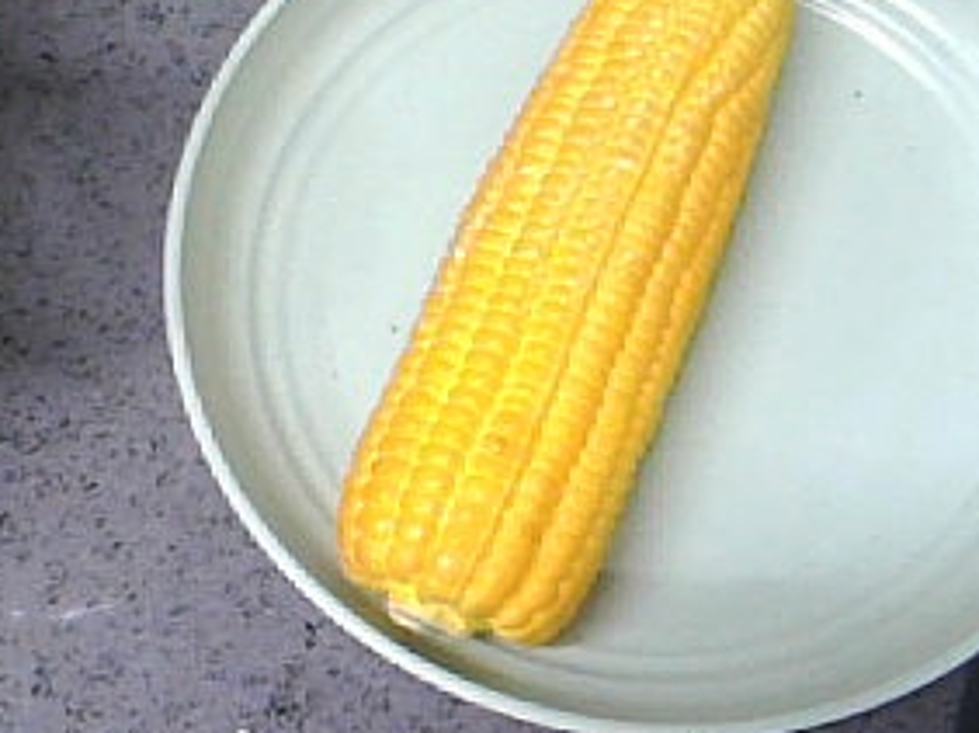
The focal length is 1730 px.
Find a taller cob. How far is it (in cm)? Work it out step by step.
Position in the image: (505, 439)
Endpoints: (485, 183), (711, 273)
Span in pixels = √((711 − 485)² + (273 − 183)²) = 243 px
Actual span ≈ 4.5 cm
Depth = focal length × actual span / span in pixels = 1730 × 4.5 / 243 = 32.0 cm
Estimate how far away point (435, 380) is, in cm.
31.0
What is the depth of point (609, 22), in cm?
33.2
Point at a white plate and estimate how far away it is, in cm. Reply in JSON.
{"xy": [907, 422], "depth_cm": 34.7}
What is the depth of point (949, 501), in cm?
34.0
